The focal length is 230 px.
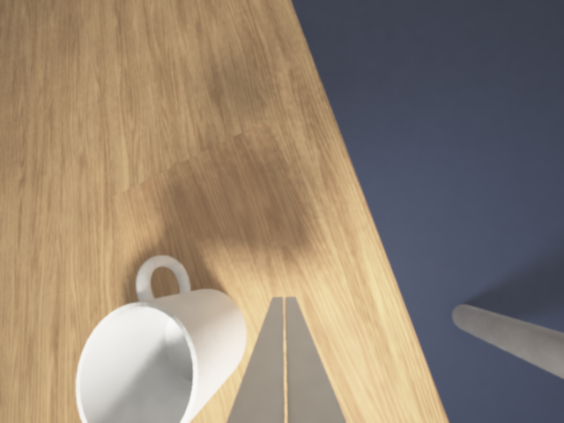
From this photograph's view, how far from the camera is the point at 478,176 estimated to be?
0.923m

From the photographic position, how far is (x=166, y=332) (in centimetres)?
24.1

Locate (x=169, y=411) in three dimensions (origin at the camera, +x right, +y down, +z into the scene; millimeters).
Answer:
(-89, 159, 181)

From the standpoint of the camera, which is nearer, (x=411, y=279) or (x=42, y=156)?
(x=42, y=156)

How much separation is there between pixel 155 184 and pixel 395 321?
307mm

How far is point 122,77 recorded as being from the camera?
0.345 meters

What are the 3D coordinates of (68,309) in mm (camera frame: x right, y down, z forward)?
(-257, 118, 275)

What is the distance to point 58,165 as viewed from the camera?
1.081 ft

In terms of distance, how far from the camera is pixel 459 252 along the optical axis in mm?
876

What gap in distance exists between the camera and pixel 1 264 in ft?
1.013

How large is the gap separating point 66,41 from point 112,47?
0.103m

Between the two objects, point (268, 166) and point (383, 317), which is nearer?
point (383, 317)

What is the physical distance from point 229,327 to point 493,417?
1.093 metres

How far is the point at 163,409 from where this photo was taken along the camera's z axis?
7.22 inches

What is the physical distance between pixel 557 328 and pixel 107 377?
125.1 centimetres

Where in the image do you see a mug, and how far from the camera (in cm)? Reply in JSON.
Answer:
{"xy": [156, 354], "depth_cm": 22.4}

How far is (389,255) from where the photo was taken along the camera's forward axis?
920mm

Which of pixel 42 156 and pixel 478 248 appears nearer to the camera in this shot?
pixel 42 156
